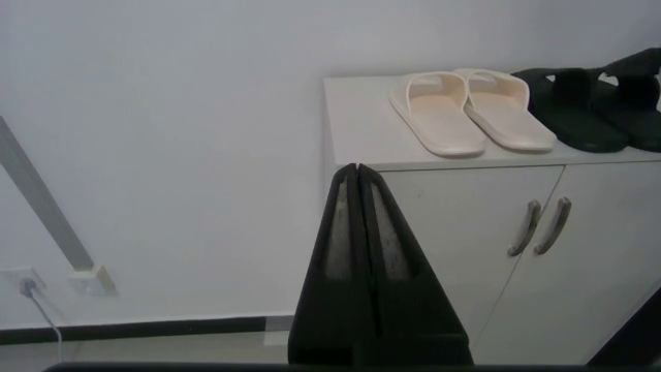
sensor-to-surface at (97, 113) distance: 18.2 in
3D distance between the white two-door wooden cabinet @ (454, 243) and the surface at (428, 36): 11.1 in
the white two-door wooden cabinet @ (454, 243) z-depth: 13.7 in
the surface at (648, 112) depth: 13.4 in
